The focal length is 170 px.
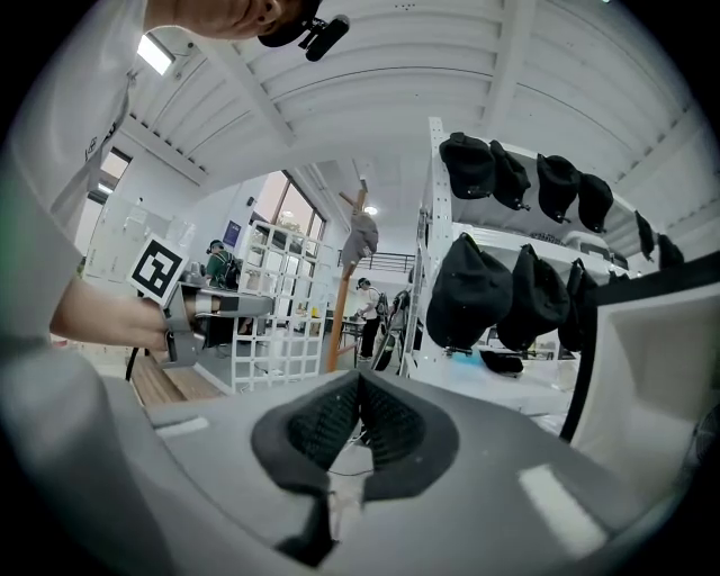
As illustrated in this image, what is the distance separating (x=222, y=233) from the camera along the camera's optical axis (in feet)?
8.26

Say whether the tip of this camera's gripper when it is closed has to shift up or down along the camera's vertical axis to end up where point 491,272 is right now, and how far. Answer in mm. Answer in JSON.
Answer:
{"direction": "up", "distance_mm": 81}

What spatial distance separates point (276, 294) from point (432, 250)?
364 mm

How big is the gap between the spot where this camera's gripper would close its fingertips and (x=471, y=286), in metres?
0.27

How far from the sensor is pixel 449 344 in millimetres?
332

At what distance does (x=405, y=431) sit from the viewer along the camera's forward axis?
6.5 centimetres

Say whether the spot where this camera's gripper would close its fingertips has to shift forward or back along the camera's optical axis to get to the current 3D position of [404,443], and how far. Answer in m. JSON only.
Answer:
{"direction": "back", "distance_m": 0.043}

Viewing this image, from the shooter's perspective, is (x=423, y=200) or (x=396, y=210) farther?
(x=396, y=210)

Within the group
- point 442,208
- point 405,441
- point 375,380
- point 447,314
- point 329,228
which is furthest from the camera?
point 329,228

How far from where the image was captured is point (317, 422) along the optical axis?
2.68 inches

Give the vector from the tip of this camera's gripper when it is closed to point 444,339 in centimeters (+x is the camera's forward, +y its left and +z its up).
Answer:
(22.9, -18.5, -5.6)

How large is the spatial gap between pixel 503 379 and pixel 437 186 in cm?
65.7

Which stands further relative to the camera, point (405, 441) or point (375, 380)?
point (375, 380)

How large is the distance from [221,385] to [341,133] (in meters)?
2.66

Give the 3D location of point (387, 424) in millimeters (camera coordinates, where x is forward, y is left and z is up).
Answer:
(77, -14, -73)

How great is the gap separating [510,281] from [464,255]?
10.5 cm

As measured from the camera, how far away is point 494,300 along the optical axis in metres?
0.25

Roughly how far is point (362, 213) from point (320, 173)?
485.0 centimetres

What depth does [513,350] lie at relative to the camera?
1.056 feet

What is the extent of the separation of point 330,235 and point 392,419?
22.062 feet

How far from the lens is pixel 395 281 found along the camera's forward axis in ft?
19.38

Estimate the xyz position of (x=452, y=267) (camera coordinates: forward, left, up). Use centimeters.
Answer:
(31.3, -18.0, 4.2)

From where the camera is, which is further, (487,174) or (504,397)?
(487,174)

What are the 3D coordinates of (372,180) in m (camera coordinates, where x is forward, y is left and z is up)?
(4.344, -0.317, 3.045)

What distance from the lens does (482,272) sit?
268 millimetres

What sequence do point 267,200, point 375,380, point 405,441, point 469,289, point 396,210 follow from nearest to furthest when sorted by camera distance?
point 405,441 → point 375,380 → point 469,289 → point 267,200 → point 396,210

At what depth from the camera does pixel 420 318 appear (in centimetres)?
90.9
